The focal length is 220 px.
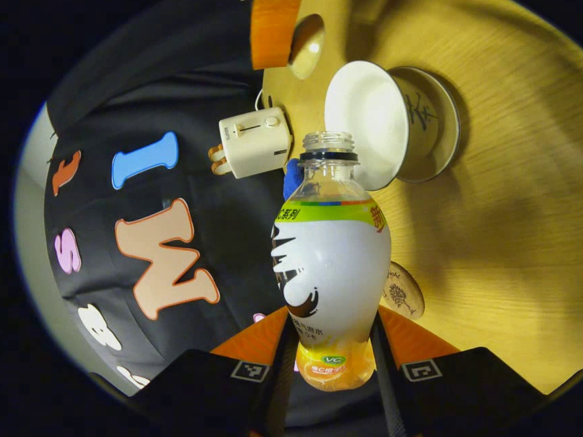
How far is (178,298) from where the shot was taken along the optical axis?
0.581m

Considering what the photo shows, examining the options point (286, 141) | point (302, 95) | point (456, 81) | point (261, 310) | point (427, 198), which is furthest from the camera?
point (261, 310)

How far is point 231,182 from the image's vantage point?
691mm

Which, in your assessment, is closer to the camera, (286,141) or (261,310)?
(286,141)

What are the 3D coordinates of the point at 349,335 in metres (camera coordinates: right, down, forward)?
(0.027, 0.069, 0.095)

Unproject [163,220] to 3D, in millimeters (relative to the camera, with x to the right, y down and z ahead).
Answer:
(-425, 7, 634)

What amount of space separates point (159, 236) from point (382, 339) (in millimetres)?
715

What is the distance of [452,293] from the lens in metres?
0.145

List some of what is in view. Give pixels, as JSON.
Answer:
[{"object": "coaster", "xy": [402, 298]}, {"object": "tilted water bottle", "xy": [331, 255]}]

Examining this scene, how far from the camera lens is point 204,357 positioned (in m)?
0.071

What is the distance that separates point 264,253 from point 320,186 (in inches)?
22.54

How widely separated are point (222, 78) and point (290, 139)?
553mm

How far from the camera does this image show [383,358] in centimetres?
7.2

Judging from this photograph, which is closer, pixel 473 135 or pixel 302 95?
pixel 473 135

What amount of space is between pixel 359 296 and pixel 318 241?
3.5 centimetres

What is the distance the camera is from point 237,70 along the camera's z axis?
0.679 meters

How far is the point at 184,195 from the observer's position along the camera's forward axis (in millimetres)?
666

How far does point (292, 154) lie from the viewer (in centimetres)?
52.5
